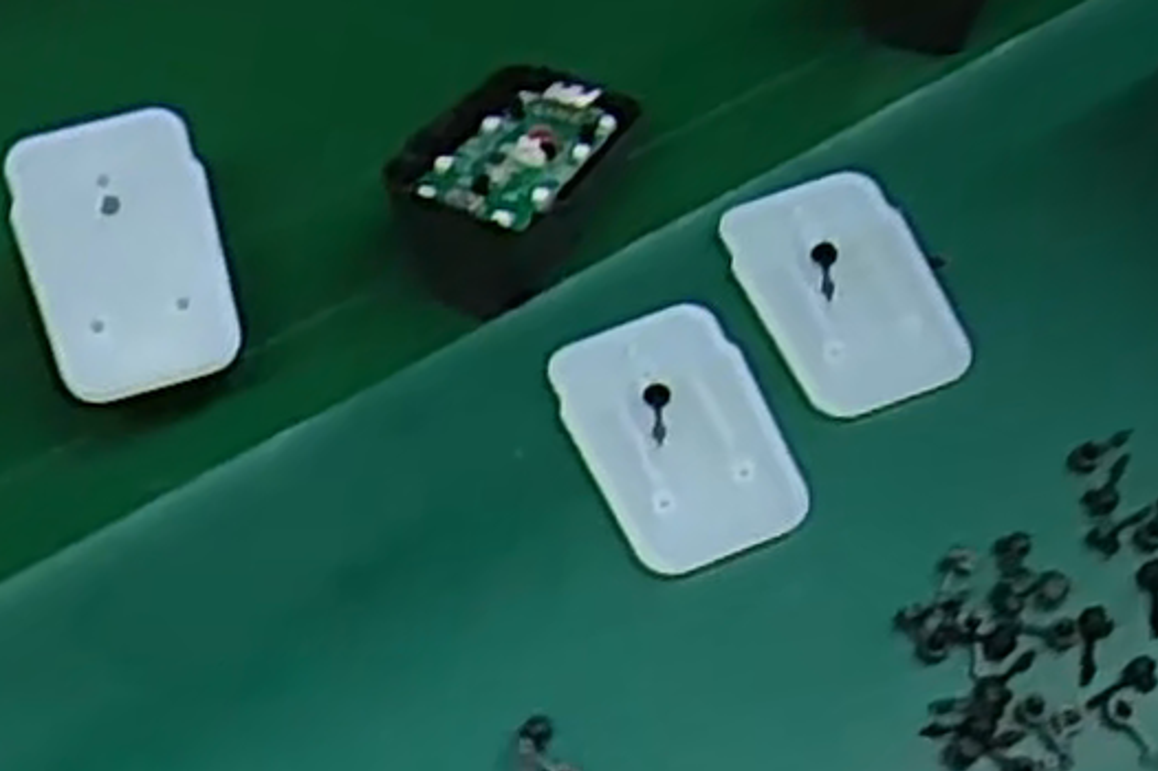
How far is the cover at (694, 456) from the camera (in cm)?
39.3
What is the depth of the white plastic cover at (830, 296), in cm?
41.4
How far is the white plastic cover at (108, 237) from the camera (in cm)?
39.7
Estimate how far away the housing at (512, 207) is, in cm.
42.4
